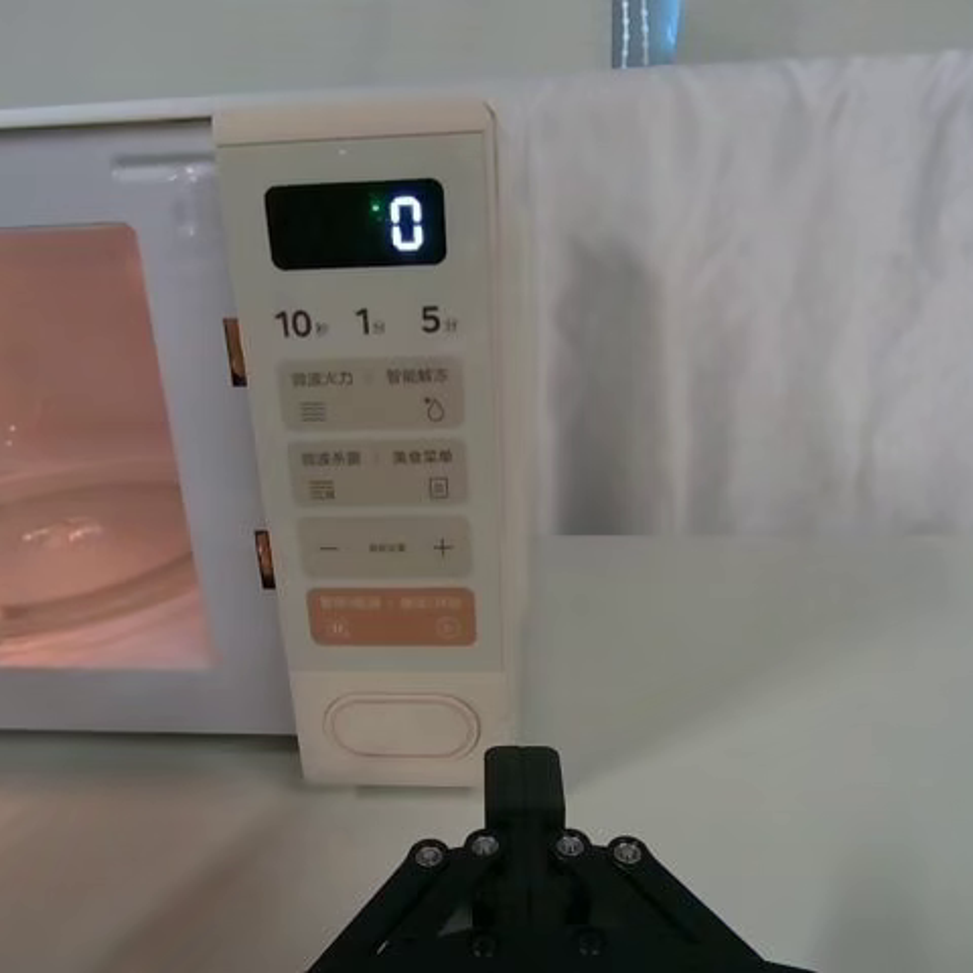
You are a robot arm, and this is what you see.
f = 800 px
Question: Next: overall length of the button at pixel (x=371, y=724). Tell me briefly.
Answer: Looks like 5.8 centimetres.

